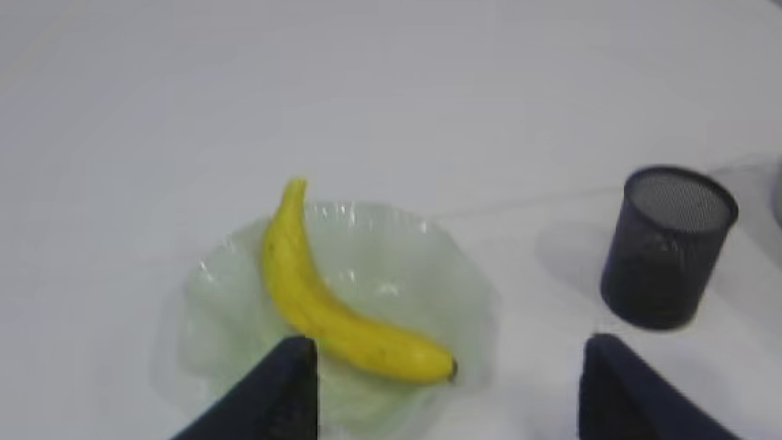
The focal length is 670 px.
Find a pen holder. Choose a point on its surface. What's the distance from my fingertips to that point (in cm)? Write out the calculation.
Where the fingertips would meet: pixel (449, 382), depth ~ 12.0 cm
Pen holder: pixel (666, 249), depth ~ 49.2 cm
Ahead = object depth - fingertip depth = 49.2 - 12.0 = 37.2 cm
Right of the fingertips ~ 16.6 cm
Down from the fingertips ~ 0.0 cm
Distance = sqrt(ahead**2 + right**2 + down**2) = sqrt(37.2**2 + 16.6**2 + 0.0**2) = 40.7 cm
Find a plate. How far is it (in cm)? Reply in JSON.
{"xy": [220, 312], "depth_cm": 48.4}
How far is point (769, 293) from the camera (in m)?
0.577
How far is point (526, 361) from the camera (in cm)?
50.9
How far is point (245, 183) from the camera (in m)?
0.660
